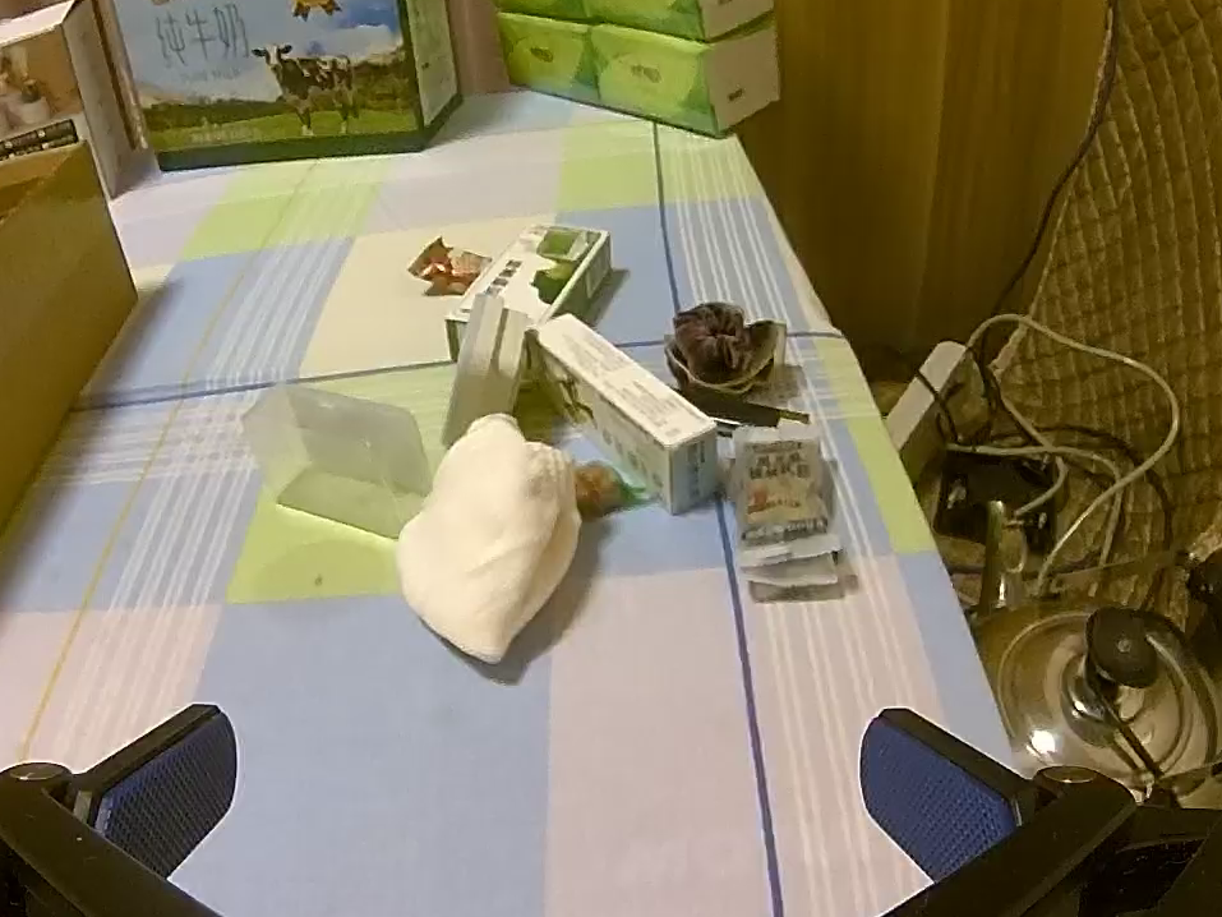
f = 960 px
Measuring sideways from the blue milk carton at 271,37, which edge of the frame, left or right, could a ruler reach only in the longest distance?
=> Right
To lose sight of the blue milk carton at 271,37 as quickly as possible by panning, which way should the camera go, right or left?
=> Right
